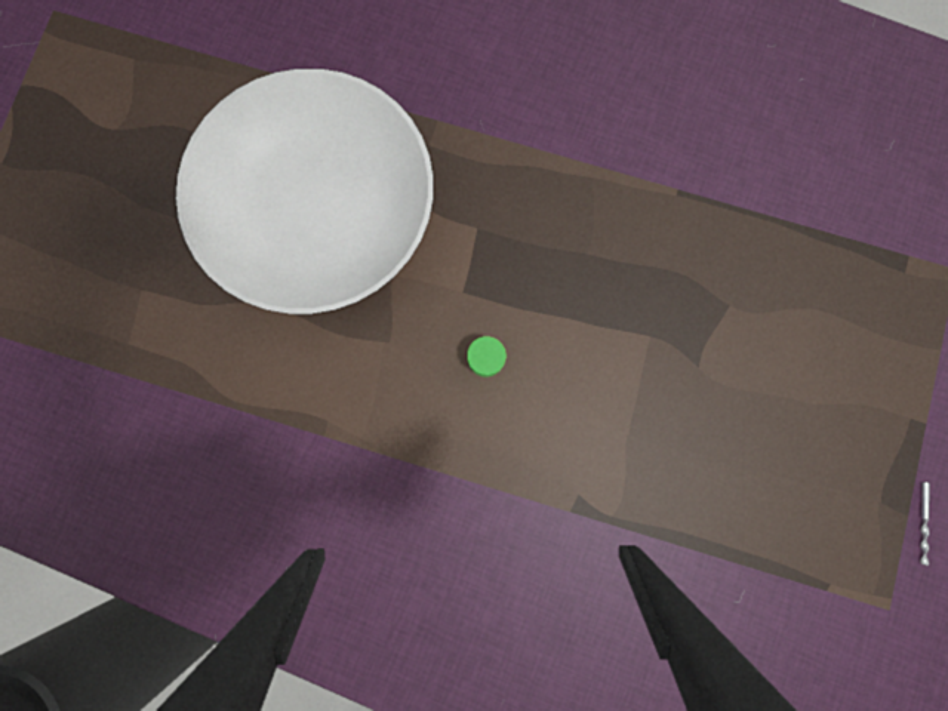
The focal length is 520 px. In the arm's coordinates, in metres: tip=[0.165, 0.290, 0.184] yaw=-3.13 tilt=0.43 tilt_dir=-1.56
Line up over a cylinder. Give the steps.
Cylinder: at (486, 356)
Where the gripper would land: (471, 479)
Error right in the image ≈ 0.010 m
Error up in the image ≈ 0.080 m
Image right, in the arm's axes = (cos(yaw), sin(yaw)) = (cos(-3.13), sin(-3.13)) = (-1.000, -0.012)
Image up, in the arm's axes = (-sin(yaw), cos(yaw)) = (0.012, -1.000)
Move = error right × image right + error up × image up = 0.010 × (-1.000, -0.012) + 0.080 × (0.012, -1.000) = (-0.009, -0.080) m
Target = tip + move = (0.165, 0.290) + (-0.009, -0.080) = (0.156, 0.210) m
Length of the move = √((-0.009)² + (-0.080)²) = 0.081 m
Lined up before the move (within 0.02 m)? 0.081 ≥ 0.02, so no
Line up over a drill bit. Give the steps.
Drill bit: at (925, 520)
Where the gripper would land: (471, 479)
Error right in the image ≈ 0.298 m
Error up in the image ≈ -0.030 m
Image right, in the arm's axes = (cos(yaw), sin(yaw)) = (cos(-3.13), sin(-3.13)) = (-1.000, -0.012)
Image up, in the arm's axes = (-sin(yaw), cos(yaw)) = (0.012, -1.000)
Move = error right × image right + error up × image up = 0.298 × (-1.000, -0.012) + (-0.030) × (0.012, -1.000) = (-0.298, 0.026) m
Target = tip + move = (0.165, 0.290) + (-0.298, 0.026) = (-0.133, 0.316) m
Length of the move = √((-0.298)² + 0.026²) = 0.299 m
Lined up before the move (within 0.02 m)? 0.299 ≥ 0.02, so no
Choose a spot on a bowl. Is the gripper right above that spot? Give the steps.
Bowl: at (304, 191)
Where the gripper would land: (471, 479)
Error right in the image ≈ -0.116 m
Error up in the image ≈ 0.200 m
Image right, in the arm's axes = (cos(yaw), sin(yaw)) = (cos(-3.13), sin(-3.13)) = (-1.000, -0.012)
Image up, in the arm's axes = (-sin(yaw), cos(yaw)) = (0.012, -1.000)
Move = error right × image right + error up × image up = -0.116 × (-1.000, -0.012) + 0.200 × (0.012, -1.000) = (0.118, -0.199) m
Target = tip + move = (0.165, 0.290) + (0.118, -0.199) = (0.283, 0.091) m
Length of the move = √(0.118² + (-0.199)²) = 0.231 m
Lined up (within 0.02 m)? 0.231 ≥ 0.02, so no
